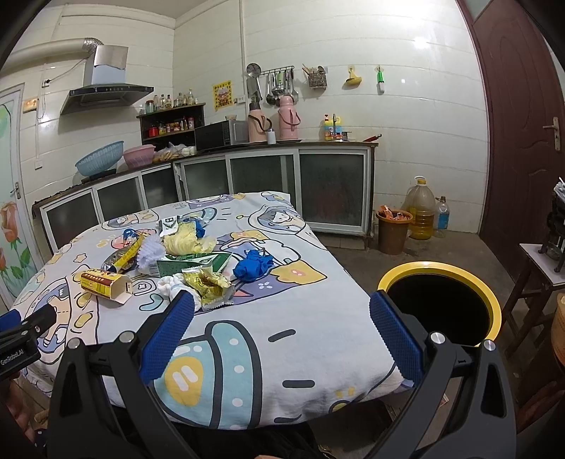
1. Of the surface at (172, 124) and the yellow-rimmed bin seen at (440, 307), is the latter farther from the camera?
nope
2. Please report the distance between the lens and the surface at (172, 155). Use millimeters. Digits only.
1963
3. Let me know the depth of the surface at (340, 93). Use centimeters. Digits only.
158.6
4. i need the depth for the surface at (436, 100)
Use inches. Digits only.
49.4
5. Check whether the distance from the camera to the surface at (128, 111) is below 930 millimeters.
nope
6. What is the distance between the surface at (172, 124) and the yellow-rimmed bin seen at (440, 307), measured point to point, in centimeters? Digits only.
285.3
